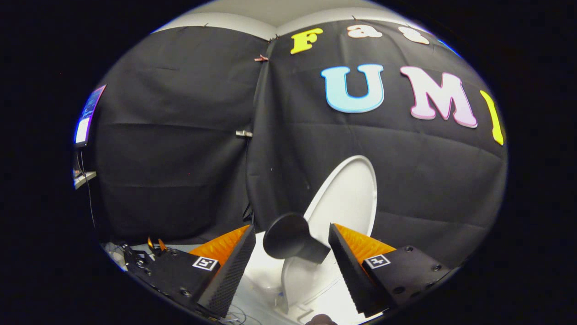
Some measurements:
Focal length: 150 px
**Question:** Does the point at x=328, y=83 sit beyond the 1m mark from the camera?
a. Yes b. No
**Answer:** b

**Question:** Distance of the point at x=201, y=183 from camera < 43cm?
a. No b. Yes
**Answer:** a

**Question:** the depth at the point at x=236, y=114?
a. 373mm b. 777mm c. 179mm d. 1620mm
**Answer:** b

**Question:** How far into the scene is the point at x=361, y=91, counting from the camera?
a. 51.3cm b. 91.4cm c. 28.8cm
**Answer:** a

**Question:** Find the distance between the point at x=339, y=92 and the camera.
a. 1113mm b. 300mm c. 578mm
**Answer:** c

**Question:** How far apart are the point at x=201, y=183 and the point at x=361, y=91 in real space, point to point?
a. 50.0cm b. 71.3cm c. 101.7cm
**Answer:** c

